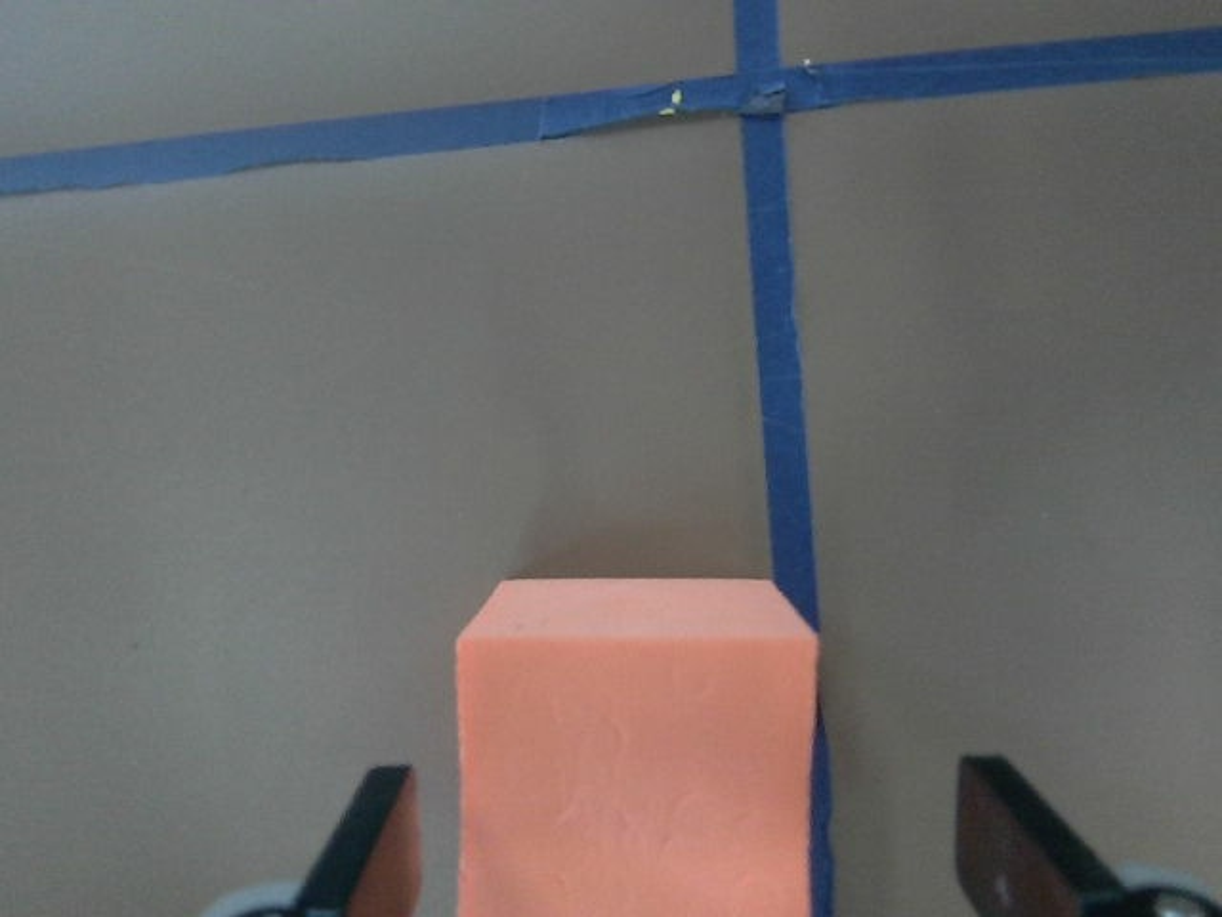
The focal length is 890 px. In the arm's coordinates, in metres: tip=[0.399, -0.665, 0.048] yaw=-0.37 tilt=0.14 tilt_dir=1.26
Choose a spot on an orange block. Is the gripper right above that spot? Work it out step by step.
Orange block: pixel (638, 711)
Spot straight below the gripper: (681, 780)
Offset right in the picture ≈ -0.007 m
Offset up in the picture ≈ 0.016 m
Picture right, in the arm's axes = (cos(yaw), sin(yaw)) = (cos(-0.37), sin(-0.37)) = (0.932, -0.362)
Picture up, in the arm's axes = (-sin(yaw), cos(yaw)) = (0.362, 0.932)
Move = offset right × picture right + offset up × picture up = -0.007 × (0.932, -0.362) + 0.016 × (0.362, 0.932) = (-0.001, 0.017) m
Goal = tip + move = (0.399, -0.665) + (-0.001, 0.017) = (0.398, -0.648) m
Distance to move = √((-0.001)² + 0.017²) = 0.017 m
Lined up (within 0.02 m)? 0.017 < 0.02, so yes
